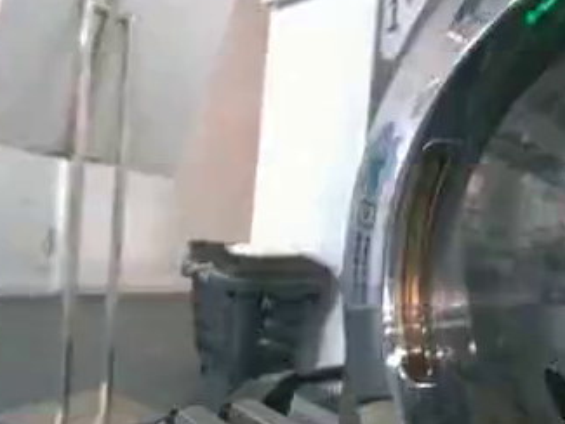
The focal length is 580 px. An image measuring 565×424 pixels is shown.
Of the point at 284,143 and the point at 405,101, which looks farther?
the point at 284,143

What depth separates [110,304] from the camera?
165.0 cm

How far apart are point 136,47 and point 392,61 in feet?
3.912

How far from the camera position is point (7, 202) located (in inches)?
128.13

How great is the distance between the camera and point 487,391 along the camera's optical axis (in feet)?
1.498

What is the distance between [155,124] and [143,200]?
1.778 m

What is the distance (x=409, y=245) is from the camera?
482 mm

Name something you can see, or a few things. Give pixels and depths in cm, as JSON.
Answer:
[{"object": "stand", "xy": [96, 37], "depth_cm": 154.2}]

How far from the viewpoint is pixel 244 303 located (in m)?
1.690

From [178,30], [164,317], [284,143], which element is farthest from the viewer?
[164,317]

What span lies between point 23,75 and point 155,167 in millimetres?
402

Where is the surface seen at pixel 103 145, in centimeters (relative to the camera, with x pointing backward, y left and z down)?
(-162.0, 45.0, -16.9)

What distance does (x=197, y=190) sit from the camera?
140.57 inches

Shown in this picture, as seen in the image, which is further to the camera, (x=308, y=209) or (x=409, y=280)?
(x=308, y=209)

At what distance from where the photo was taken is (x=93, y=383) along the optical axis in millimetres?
1909

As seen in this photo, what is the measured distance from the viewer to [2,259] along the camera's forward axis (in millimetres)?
3249

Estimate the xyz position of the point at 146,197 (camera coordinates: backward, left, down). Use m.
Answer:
(-3.436, 0.734, -0.076)

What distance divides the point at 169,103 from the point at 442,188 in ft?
4.413
